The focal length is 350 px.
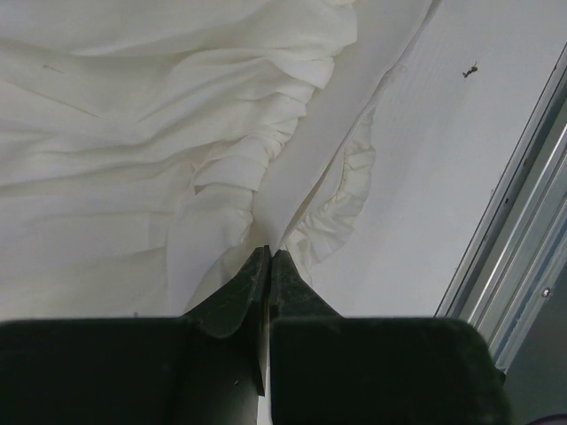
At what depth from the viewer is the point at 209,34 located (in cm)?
14.2

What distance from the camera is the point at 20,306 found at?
0.16 metres

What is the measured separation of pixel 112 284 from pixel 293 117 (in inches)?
4.68

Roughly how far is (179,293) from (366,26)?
0.15 m

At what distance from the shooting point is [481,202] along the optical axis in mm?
254

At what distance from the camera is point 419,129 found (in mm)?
212

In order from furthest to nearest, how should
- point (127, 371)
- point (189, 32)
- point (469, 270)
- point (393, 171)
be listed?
point (469, 270) > point (393, 171) > point (189, 32) > point (127, 371)

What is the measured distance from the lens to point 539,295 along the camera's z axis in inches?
12.70

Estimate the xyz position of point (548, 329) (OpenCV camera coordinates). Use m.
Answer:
(0.270, 0.116, 0.353)

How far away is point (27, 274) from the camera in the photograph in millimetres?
152

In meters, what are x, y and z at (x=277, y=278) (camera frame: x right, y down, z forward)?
(-0.002, 0.018, 0.105)

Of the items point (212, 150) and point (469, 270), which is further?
point (469, 270)

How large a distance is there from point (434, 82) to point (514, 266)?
0.19 m

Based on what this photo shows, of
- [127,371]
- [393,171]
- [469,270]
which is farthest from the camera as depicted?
[469,270]

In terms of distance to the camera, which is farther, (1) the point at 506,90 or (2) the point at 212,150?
(1) the point at 506,90

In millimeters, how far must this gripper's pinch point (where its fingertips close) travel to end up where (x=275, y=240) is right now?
8

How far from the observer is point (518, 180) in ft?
0.87

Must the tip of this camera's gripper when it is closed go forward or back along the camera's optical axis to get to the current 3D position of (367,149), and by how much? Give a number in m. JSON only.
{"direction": "forward", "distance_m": 0.050}

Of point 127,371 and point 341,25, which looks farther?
point 341,25

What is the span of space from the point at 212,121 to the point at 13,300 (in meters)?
0.12

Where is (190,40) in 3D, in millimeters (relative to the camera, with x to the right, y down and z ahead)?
(-39, -72, 140)

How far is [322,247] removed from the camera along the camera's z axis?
7.99 inches

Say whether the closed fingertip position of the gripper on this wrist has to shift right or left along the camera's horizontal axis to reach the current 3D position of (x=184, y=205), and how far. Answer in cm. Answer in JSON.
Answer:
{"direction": "left", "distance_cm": 4.1}

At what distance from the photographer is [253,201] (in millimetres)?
162

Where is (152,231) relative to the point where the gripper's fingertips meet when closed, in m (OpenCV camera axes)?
(-0.057, -0.010, 0.014)

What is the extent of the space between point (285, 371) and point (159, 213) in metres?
0.14

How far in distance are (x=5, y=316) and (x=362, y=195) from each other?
0.19 metres
